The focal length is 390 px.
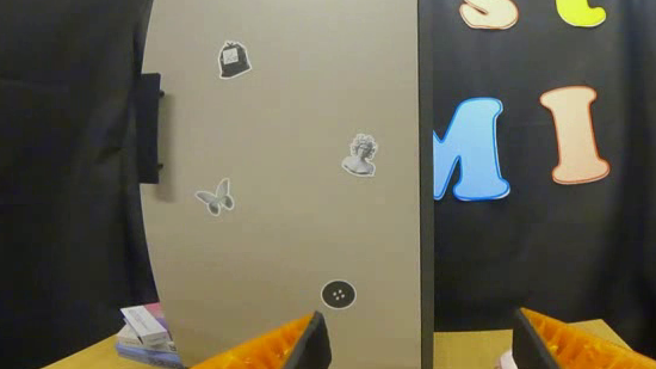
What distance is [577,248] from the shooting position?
81.7cm

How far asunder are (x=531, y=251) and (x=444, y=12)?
809 mm

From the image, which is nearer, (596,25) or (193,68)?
(193,68)

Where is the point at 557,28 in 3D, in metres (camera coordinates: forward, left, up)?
(0.871, -0.651, 0.515)

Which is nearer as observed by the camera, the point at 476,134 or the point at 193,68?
the point at 193,68

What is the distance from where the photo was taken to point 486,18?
0.939m

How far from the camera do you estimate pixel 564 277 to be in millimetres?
825

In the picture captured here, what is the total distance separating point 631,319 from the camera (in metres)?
0.739

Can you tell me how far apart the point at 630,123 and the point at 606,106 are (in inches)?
3.53

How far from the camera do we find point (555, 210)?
84.3 cm

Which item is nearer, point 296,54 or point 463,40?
point 296,54

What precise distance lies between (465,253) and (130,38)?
1.234 metres

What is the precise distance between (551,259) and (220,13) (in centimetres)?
94.0

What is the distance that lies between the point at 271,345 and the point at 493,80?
98.6 centimetres

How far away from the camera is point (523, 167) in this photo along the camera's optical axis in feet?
2.868

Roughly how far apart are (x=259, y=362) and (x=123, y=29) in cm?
130.2

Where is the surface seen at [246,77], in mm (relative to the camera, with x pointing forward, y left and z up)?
(382, 90, 124)

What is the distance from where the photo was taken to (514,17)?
914mm

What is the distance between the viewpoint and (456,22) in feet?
3.157

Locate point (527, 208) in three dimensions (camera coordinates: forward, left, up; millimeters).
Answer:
(865, -497, -78)

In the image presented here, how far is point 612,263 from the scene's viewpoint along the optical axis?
0.782 metres
